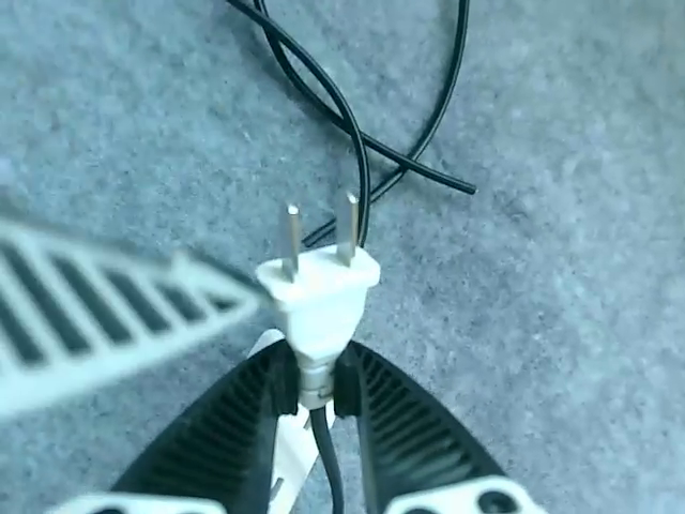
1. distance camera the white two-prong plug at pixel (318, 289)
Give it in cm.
about 10.2 centimetres
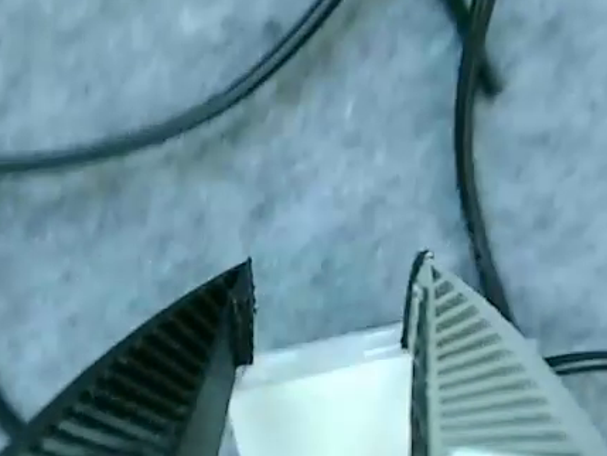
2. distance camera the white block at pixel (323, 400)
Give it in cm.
about 13.4 centimetres
